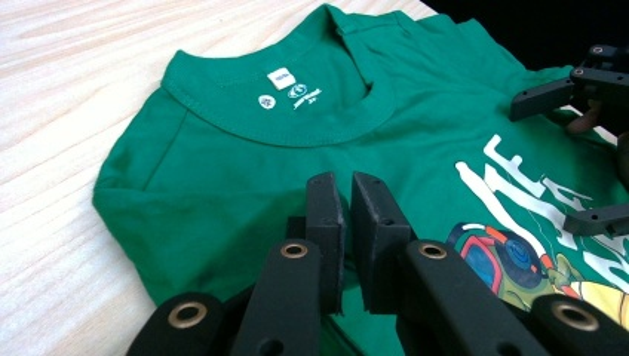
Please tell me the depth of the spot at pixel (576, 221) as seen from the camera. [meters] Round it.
0.19 m.
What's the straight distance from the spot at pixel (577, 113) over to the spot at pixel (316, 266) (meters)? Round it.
0.29 m.
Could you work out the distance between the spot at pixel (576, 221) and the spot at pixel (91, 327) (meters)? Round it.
0.24 m.
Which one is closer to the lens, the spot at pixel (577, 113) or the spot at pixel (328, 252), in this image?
The spot at pixel (328, 252).
